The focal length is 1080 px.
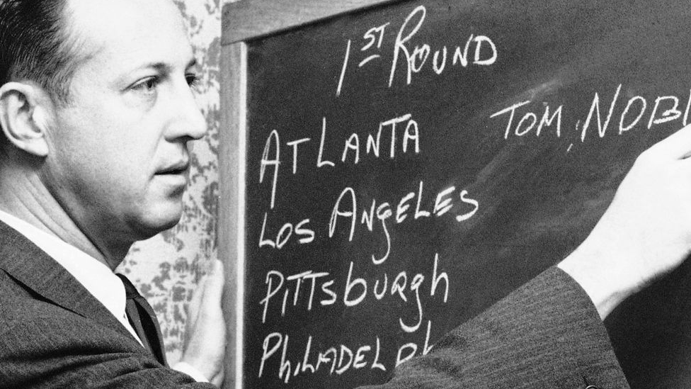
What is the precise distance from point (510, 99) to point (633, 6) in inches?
8.0

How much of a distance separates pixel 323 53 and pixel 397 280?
1.26 feet

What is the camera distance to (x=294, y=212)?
1.68m

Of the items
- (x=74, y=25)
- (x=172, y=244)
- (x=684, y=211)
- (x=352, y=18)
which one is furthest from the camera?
(x=172, y=244)

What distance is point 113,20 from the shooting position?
1.37 m

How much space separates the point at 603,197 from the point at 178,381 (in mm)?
546

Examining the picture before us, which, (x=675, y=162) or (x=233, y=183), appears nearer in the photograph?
(x=675, y=162)

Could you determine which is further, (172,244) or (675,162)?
(172,244)

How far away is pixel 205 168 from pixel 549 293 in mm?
989

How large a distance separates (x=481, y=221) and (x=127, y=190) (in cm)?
46

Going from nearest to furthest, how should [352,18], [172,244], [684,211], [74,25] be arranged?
[684,211] → [74,25] → [352,18] → [172,244]

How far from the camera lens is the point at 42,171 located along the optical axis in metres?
1.39

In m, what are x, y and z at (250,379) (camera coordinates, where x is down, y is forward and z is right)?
(0.29, 1.71, -0.15)

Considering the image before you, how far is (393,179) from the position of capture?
155cm

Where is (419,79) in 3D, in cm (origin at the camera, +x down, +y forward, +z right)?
(-16, 153, 11)

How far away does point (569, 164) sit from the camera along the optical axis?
52.8 inches

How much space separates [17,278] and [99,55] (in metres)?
0.30

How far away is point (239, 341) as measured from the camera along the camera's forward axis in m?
1.73

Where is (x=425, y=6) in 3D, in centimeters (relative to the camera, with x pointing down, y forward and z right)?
(-27, 154, 11)

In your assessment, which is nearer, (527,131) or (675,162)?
(675,162)

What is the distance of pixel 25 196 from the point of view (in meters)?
1.40

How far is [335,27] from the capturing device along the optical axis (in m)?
1.65

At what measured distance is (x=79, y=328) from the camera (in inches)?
45.2
